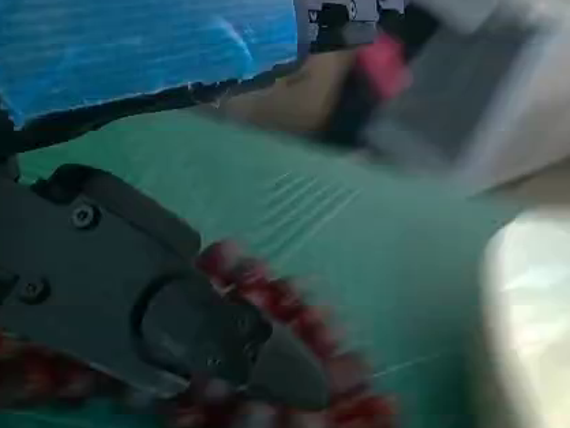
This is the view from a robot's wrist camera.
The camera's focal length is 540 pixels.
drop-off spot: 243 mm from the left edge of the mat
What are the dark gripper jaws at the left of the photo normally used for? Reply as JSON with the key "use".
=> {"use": "grasping and holding objects"}
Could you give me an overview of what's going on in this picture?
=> A dark robotic gripper, with a bright blue covering on its upper part, is over a green surface, close to a string of red, bead-like pieces. A pale rounded object sits at the right edge, and blurry grey, pink and brown shapes fill the background. Much of the view is smeared, which suggests the camera was moving.
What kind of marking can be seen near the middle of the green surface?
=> Pale parallel lines
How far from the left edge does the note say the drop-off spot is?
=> 243 mm
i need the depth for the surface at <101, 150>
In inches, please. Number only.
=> 12.5
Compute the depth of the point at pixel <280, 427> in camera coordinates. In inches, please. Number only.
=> 7.2
